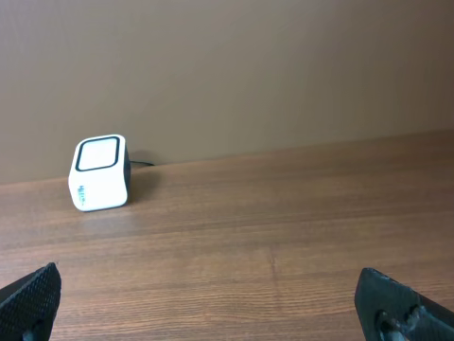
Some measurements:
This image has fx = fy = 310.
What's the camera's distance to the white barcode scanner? 49.0 cm.
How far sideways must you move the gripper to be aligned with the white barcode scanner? Left by 17.4 cm.
